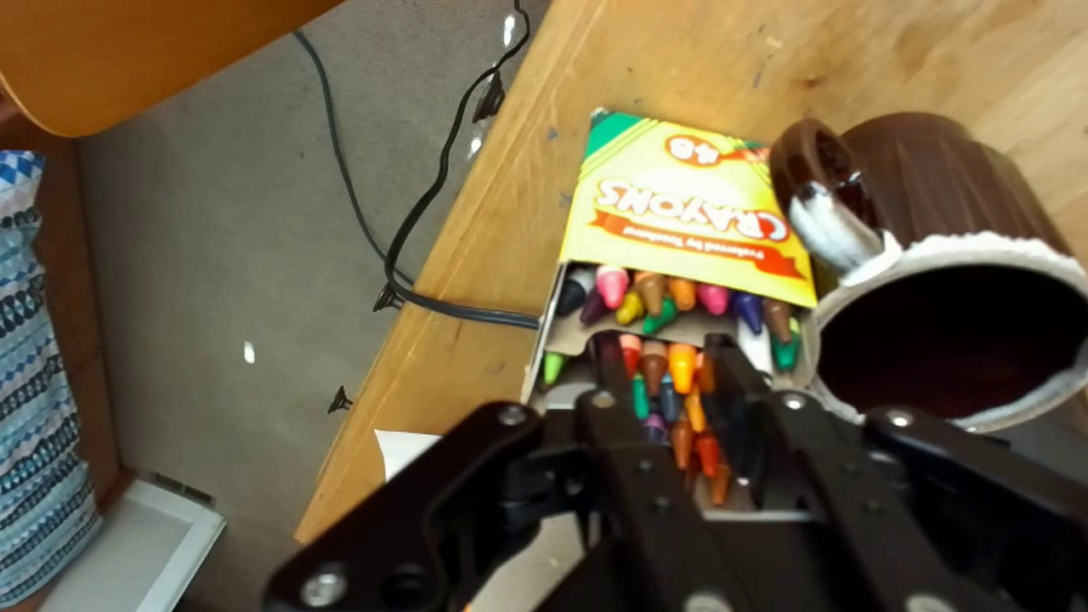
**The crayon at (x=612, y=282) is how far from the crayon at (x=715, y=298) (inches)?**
1.1 in

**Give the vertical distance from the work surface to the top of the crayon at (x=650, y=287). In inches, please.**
3.8 in

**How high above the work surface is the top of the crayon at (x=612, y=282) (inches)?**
3.8 in

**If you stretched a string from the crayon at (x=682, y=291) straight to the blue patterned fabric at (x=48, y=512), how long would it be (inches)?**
100.1 in

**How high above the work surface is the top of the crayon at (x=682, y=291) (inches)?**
3.7 in

